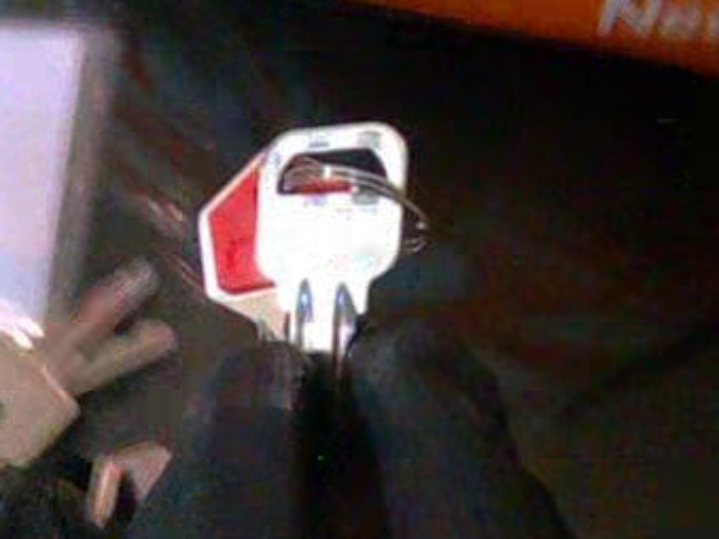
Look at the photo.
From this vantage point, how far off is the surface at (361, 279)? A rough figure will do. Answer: About 104 mm.
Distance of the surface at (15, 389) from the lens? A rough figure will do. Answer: About 166 mm.
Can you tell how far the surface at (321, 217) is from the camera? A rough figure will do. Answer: About 106 mm.
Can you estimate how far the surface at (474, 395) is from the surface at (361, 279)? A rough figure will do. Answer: About 29 mm.
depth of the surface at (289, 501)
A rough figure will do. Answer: About 66 mm.
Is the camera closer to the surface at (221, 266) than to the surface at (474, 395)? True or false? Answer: False.
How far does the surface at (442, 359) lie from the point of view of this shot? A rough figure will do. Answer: About 85 mm.
